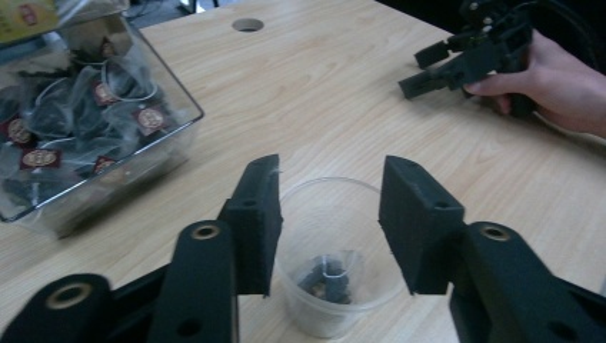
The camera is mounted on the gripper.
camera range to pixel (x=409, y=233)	9 centimeters
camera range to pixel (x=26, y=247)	23 centimeters
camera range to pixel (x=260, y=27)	48 centimeters
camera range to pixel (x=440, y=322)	21 centimeters
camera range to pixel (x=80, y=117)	21 centimeters
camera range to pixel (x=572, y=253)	25 centimeters
